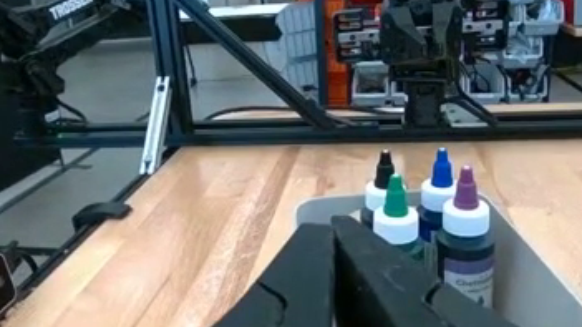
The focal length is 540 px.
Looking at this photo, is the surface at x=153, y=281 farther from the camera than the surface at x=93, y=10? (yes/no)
No.
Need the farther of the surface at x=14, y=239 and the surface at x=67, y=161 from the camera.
The surface at x=67, y=161.
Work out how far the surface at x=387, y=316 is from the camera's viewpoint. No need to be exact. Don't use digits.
Seven centimetres.
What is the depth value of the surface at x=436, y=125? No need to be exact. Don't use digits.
Seventy-five centimetres.
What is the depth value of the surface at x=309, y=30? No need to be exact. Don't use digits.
Two hundred seventy-six centimetres.
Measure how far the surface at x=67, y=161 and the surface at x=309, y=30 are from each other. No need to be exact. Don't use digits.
One hundred seventy-five centimetres.
